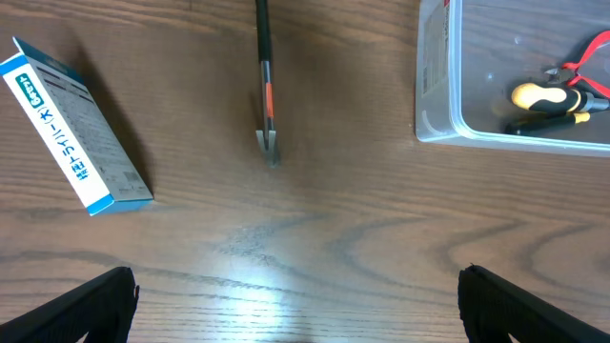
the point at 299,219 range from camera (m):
0.317
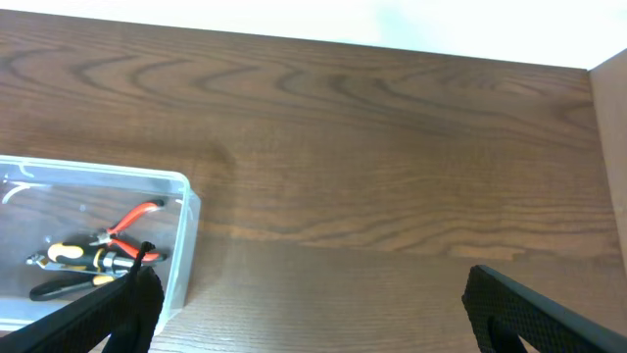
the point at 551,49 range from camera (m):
0.537
